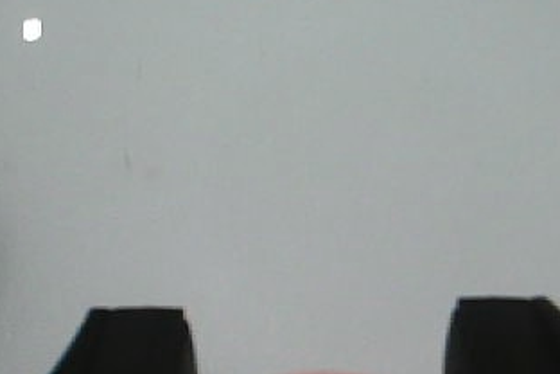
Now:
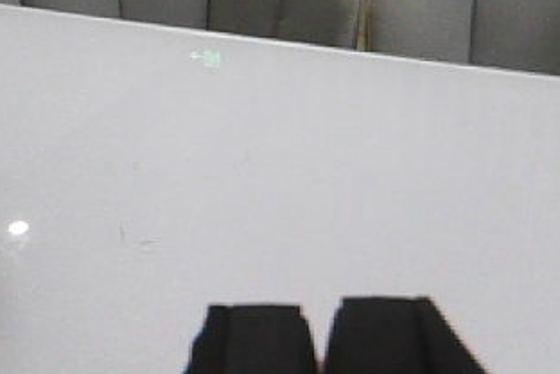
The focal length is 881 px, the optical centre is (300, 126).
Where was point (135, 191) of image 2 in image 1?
[142, 96]
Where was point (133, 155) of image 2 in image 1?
[138, 48]
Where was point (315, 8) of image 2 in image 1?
out of view
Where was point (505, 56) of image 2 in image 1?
out of view
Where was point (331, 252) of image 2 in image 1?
[352, 180]
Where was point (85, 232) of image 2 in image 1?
[89, 152]
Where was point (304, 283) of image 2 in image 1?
[323, 220]
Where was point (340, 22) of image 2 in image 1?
out of view
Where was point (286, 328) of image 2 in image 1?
on the gripper
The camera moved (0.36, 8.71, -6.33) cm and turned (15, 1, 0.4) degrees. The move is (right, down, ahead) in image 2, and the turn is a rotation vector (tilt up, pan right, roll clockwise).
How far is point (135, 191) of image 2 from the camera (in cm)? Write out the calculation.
Same point in image 1: (142, 96)
Lens distortion: small
Without the rotation = (142, 96) rotated by (-15, -1, -0.4) degrees = (122, 332)
Shift in y = 332 − 191 = 141 px
Pixels from centre = 332 − 126 = 206 px
Depth = (focal length × move down − pixels from centre × move ahead) / shift = (881 × 8.71 − 206 × (-6.33)) / 141 = (7673.51 − (-1303.98)) / 141 = 8977.49 / 141 = 63.7 cm
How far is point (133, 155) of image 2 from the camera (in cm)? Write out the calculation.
Same point in image 1: (138, 48)
Lens distortion: small
Without the rotation = (138, 48) rotated by (-15, -1, -0.4) degrees = (120, 282)
Shift in y = 282 − 155 = 127 px
Pixels from centre = 282 − 126 = 156 px
Depth = (focal length × move down − pixels from centre × move ahead) / shift = (881 × 8.71 − 156 × (-6.33)) / 127 = (7673.51 − (-987.48)) / 127 = 8660.99 / 127 = 68.2 cm
